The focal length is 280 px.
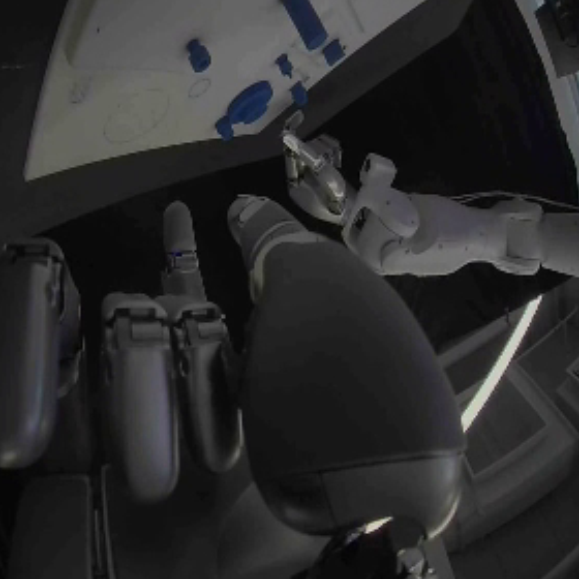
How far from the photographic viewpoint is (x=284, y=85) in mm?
335

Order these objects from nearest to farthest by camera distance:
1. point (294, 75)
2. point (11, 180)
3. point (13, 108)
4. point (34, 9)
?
point (34, 9) → point (13, 108) → point (11, 180) → point (294, 75)

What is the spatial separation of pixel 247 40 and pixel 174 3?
0.08m

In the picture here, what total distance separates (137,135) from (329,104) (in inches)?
20.03

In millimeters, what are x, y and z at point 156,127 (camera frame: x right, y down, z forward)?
(-124, -125, 225)

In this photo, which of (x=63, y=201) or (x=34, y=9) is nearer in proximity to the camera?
(x=34, y=9)

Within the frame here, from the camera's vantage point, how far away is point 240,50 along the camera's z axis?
18.2 centimetres

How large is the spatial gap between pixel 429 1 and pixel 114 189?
49.6 centimetres

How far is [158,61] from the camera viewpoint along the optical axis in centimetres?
13.2

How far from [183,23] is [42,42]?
0.258 ft

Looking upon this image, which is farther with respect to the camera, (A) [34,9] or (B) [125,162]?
(B) [125,162]

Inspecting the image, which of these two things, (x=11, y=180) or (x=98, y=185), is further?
(x=98, y=185)

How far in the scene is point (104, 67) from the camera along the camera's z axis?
0.10 m

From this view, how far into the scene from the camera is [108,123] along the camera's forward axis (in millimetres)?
168

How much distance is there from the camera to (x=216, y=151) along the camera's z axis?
416 millimetres

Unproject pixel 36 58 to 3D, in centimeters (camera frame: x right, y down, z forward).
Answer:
(-12.8, -9.7, 8.3)

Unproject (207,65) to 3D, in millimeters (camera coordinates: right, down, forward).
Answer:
(-47, -112, 145)

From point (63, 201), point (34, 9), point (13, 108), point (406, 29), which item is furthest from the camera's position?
point (406, 29)

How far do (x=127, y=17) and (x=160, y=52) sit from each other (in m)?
0.04

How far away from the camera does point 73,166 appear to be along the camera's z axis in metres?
0.18

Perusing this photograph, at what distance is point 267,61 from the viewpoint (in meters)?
0.25

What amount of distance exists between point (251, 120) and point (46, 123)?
0.24m

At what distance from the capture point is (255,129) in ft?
1.42
